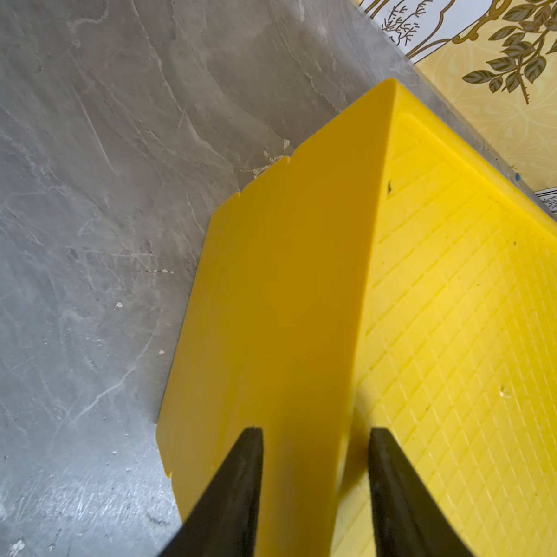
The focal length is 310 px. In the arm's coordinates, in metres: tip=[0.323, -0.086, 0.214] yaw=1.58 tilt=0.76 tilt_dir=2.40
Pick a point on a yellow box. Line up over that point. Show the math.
Yellow box: pixel (392, 300)
Going straight down, the gripper lands at: (309, 446)
Offset right in the image: about 0.026 m
Offset up in the image: about 0.042 m
Image right, in the arm's axes = (cos(yaw), sin(yaw)) = (cos(1.58), sin(1.58)) = (-0.009, 1.000)
Image up, in the arm's axes = (-sin(yaw), cos(yaw)) = (-1.000, -0.009)
Move = offset right * image right + offset up * image up = 0.026 * (-0.009, 1.000) + 0.042 * (-1.000, -0.009) = (-0.042, 0.026) m
Goal = tip + move = (0.323, -0.086) + (-0.042, 0.026) = (0.281, -0.060) m
Length of the move = sqrt((-0.042)^2 + 0.026^2) = 0.049 m
Lined up to begin with (within 0.02 m)? 0.049 >= 0.02, so no
